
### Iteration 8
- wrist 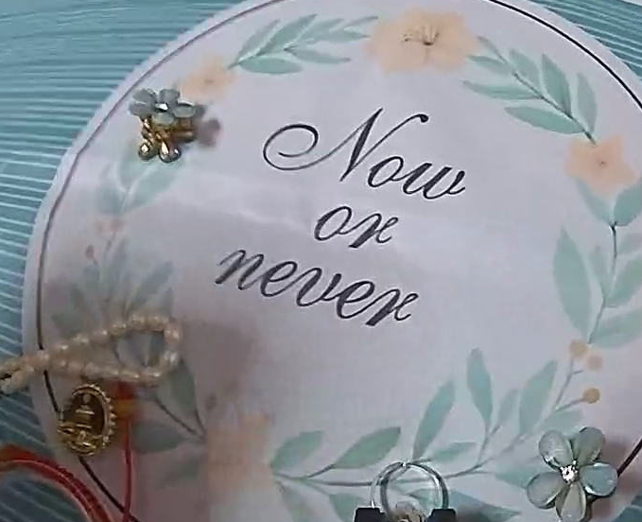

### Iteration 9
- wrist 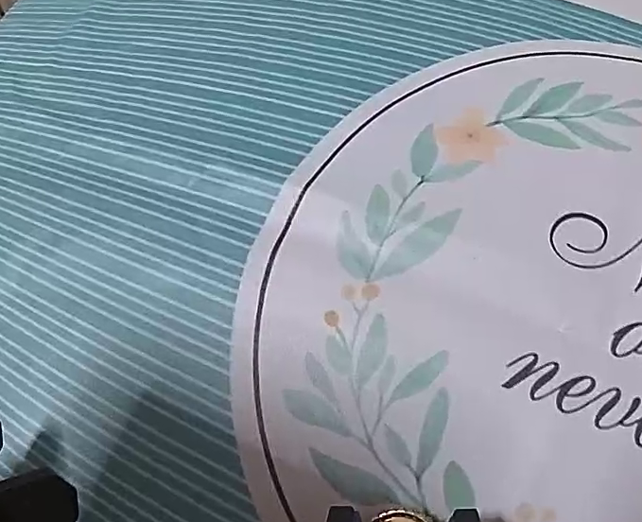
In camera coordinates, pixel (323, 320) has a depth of 5.9in.
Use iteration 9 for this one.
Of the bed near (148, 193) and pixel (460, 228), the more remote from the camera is the bed near (148, 193).
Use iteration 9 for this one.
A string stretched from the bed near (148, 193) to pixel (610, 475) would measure 6.2in.
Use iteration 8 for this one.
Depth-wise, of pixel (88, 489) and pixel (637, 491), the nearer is pixel (637, 491).
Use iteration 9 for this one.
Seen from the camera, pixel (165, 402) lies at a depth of 5.9in.
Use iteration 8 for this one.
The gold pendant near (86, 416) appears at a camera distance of 5.8in.
